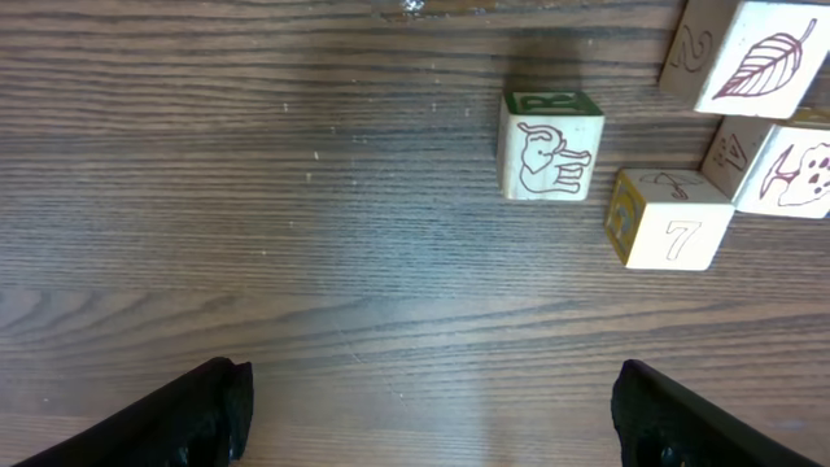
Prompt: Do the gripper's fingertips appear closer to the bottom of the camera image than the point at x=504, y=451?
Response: No.

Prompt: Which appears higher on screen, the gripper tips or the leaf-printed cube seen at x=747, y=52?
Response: In the shot, the leaf-printed cube seen at x=747, y=52 appears higher than the gripper tips.

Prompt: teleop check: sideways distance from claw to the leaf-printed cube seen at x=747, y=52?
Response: Approximately 94 mm to the right.

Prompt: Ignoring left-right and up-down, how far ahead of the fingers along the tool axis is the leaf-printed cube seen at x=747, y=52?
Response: Roughly 58 mm.

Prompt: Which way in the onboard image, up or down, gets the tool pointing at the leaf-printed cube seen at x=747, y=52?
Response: Should be up.

